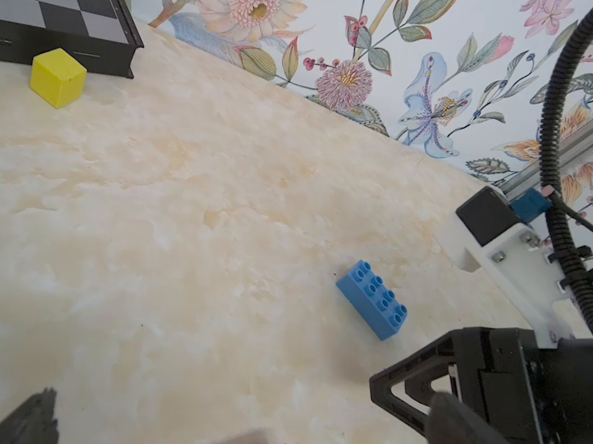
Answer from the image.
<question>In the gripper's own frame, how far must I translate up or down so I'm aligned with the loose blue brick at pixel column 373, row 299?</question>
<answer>5.6 in down.</answer>
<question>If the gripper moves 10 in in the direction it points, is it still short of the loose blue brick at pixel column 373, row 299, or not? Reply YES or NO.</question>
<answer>NO.</answer>
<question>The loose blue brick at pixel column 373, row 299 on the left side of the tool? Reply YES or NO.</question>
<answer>NO.</answer>
